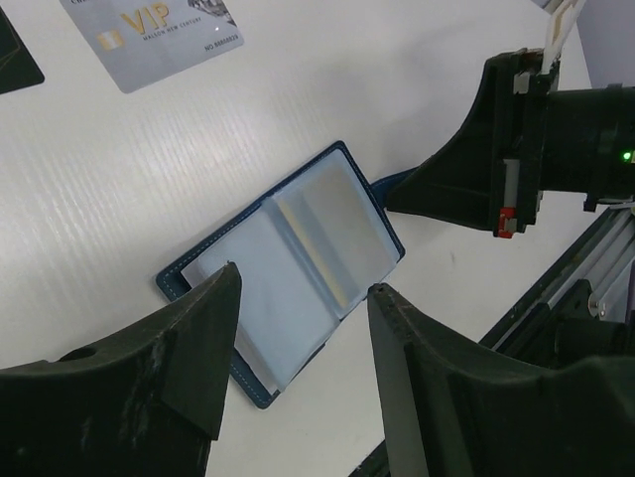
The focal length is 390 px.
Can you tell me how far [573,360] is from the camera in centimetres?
40.4

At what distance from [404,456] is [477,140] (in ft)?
0.65

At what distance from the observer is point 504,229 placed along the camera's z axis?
22.9cm

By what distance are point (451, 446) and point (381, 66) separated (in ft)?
1.00

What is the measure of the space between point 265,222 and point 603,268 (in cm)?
51.5

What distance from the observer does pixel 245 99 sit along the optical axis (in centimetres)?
24.3

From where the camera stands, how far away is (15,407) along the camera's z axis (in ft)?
0.15

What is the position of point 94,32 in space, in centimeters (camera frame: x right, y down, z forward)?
(-11.6, -10.9, 19.8)

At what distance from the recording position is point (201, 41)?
229 millimetres

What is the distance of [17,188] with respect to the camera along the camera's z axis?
17.7 cm

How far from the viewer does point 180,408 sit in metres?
0.09

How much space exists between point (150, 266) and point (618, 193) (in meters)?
0.25

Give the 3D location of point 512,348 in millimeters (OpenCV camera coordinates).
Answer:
(195, 106, 391)

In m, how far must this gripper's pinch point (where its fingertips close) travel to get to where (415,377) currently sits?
0.07

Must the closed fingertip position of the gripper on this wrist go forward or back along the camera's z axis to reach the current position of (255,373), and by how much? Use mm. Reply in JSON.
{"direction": "forward", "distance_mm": 82}

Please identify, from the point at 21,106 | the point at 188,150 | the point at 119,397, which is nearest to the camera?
the point at 119,397

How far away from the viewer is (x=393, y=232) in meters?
0.30

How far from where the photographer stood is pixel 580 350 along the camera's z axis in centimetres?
39.8

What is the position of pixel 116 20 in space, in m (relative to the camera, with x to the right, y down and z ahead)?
(-0.108, -0.118, 0.204)

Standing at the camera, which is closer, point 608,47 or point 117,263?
point 117,263

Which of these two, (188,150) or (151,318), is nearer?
(151,318)

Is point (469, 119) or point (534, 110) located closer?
point (534, 110)

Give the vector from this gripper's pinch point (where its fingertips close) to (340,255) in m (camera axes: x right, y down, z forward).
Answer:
(0.021, -0.010, 0.119)

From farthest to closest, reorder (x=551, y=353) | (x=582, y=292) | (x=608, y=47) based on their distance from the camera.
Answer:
(x=608, y=47) → (x=582, y=292) → (x=551, y=353)

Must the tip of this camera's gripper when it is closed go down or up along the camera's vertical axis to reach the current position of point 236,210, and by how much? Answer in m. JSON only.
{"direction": "up", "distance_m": 0.039}

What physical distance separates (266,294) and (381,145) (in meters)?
0.15

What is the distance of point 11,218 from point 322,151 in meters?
0.18
